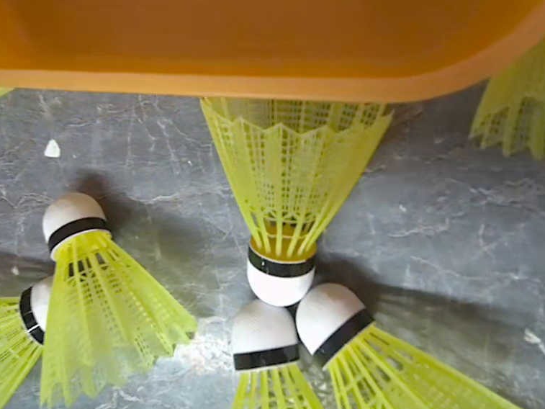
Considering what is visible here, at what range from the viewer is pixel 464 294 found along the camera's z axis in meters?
0.19

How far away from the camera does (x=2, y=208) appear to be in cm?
24.4

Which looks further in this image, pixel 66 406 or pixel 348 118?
pixel 66 406

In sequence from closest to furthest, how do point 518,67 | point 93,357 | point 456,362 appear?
1. point 518,67
2. point 93,357
3. point 456,362

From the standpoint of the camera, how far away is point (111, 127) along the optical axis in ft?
0.73

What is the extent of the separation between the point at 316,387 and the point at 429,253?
2.65 inches

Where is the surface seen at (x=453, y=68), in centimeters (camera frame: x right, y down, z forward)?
(4.4, -3.1, 12.0)

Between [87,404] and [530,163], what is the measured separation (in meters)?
0.22

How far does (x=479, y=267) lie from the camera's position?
0.19m

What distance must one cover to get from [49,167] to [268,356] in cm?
13.7

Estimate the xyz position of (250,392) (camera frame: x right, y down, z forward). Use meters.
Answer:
(-0.009, 0.068, 0.193)

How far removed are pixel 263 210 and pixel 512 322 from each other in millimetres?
103

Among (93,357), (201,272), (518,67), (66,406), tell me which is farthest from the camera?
(66,406)

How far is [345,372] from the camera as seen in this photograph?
17.9 centimetres

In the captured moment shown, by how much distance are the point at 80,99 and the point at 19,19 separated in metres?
0.05

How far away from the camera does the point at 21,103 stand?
0.23 meters

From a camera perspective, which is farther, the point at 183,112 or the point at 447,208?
the point at 183,112

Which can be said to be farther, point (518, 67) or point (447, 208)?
point (447, 208)

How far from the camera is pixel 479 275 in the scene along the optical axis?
0.621ft

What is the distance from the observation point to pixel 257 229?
0.18m

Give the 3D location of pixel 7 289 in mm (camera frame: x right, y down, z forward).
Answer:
(-139, 41, 249)

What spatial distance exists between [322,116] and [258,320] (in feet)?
0.27

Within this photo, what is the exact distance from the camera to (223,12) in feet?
0.65
